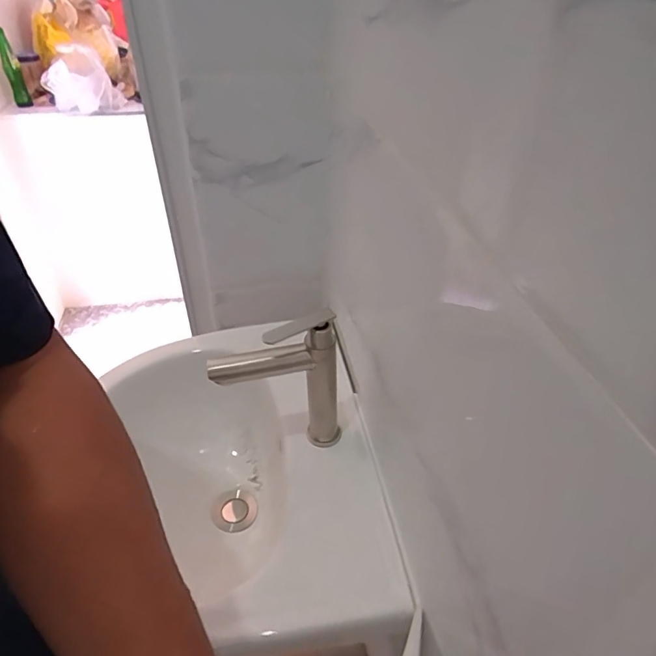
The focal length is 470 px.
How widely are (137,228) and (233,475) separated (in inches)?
58.46

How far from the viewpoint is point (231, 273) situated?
27.69 inches

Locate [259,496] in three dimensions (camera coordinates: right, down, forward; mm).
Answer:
(-92, 228, 636)

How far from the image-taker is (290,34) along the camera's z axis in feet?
1.719

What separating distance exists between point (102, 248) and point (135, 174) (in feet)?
1.193

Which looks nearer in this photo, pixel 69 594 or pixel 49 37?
pixel 69 594

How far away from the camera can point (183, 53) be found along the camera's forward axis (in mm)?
530

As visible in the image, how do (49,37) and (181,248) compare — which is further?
(49,37)

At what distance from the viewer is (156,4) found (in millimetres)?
502

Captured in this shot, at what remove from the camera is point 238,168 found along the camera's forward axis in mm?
612

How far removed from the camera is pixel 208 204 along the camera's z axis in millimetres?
641

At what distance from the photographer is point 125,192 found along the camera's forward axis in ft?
5.853

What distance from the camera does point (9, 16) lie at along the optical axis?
1.759 metres

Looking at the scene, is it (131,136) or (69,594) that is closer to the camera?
(69,594)

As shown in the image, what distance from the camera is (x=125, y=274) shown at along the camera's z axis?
194.4 cm

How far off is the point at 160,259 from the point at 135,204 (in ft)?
0.754

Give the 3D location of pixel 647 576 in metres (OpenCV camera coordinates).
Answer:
(0.105, 0.082, 0.154)

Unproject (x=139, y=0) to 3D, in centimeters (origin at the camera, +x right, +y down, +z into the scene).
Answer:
(-20.3, -35.2, 50.7)

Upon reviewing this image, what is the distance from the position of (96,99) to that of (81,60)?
0.115 meters

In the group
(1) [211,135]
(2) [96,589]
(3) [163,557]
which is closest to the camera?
(2) [96,589]

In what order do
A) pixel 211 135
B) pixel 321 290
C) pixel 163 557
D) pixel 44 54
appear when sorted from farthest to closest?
pixel 44 54, pixel 321 290, pixel 211 135, pixel 163 557

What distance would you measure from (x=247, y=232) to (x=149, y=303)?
145.8cm

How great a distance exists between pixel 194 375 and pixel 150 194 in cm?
135.8
